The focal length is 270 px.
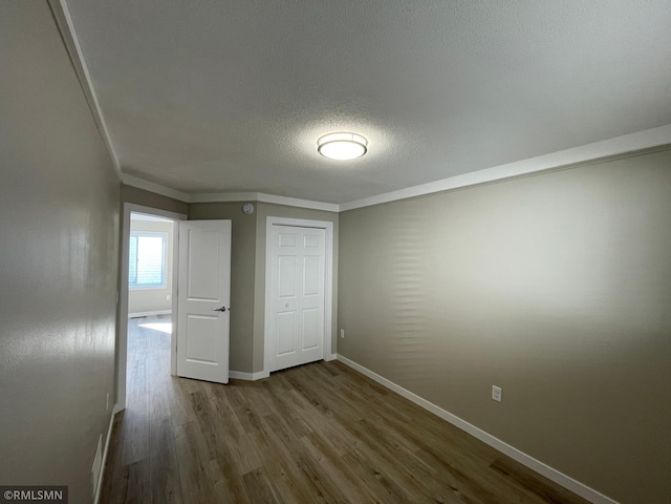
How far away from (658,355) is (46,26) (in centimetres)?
315

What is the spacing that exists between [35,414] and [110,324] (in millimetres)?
1762

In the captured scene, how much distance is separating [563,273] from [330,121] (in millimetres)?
1976

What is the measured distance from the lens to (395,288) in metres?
3.24

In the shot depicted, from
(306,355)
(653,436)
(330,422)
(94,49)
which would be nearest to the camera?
(94,49)

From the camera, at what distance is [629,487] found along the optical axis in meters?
1.65

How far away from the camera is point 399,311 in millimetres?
3180

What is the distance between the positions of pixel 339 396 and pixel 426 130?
2.81 m

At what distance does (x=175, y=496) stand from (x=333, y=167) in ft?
8.71

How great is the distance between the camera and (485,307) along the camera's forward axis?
2.41m

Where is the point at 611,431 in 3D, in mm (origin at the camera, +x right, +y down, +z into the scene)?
(1786, 1155, 1725)

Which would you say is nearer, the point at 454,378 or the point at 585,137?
the point at 585,137

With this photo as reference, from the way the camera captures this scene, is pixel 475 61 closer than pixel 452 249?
Yes

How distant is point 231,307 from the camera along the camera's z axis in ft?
11.3

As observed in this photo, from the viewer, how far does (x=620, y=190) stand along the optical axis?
5.70 ft

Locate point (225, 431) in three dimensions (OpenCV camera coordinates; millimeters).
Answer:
(-976, 1592, 2377)

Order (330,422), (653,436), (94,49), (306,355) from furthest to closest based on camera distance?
(306,355) → (330,422) → (653,436) → (94,49)

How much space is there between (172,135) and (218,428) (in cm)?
245

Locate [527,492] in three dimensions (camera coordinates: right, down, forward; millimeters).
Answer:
(1327, 1660, 1841)

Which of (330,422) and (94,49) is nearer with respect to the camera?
(94,49)

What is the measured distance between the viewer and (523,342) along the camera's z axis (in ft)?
7.04

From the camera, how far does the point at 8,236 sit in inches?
23.9

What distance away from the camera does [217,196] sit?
343 centimetres
